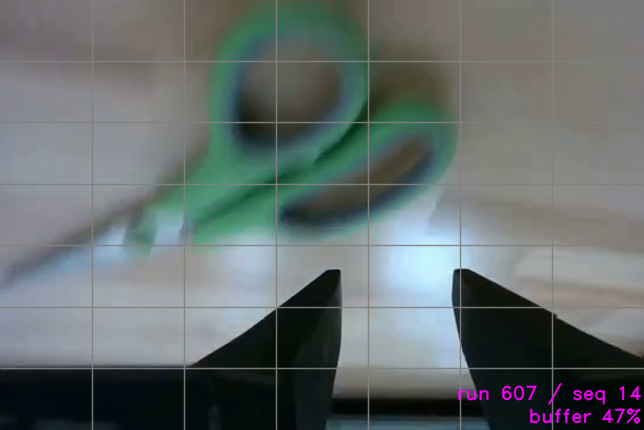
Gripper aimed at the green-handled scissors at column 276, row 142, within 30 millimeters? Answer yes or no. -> No.
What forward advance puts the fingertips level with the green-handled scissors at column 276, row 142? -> Roughly 27 millimeters.
